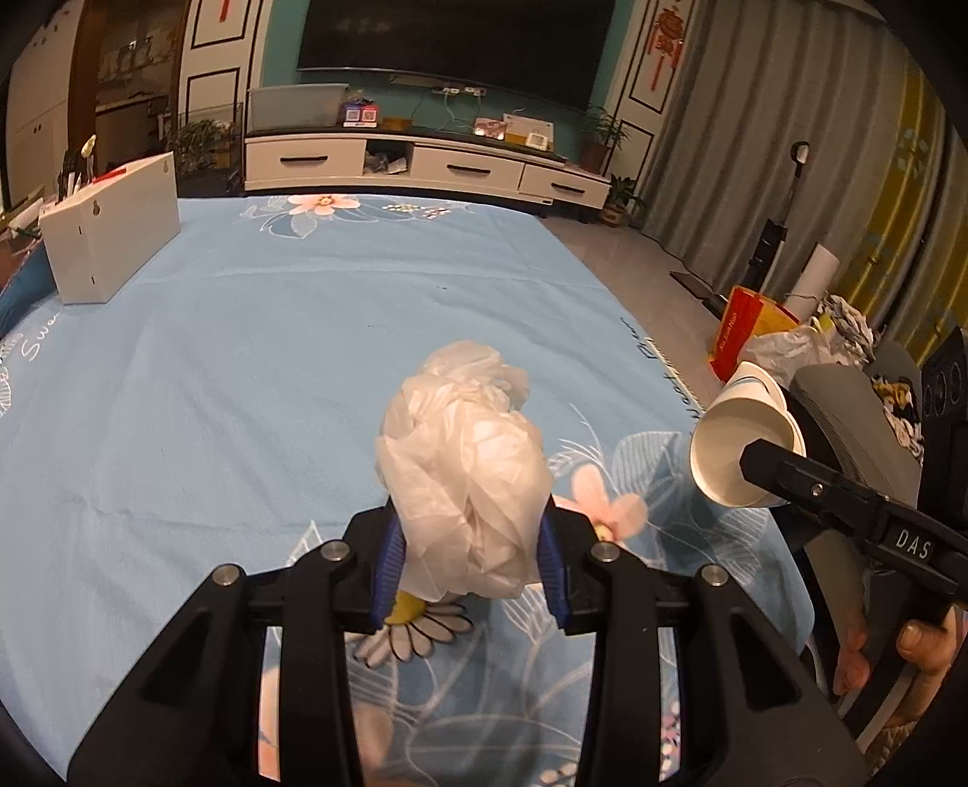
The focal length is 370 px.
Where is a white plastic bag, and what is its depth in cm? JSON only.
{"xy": [461, 468], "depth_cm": 9.6}
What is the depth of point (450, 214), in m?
0.504
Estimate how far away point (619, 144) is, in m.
1.961
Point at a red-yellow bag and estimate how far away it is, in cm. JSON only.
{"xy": [751, 312], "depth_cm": 101.6}
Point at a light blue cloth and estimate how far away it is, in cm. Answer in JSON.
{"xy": [179, 424], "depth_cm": 18.2}
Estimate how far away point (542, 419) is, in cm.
25.0
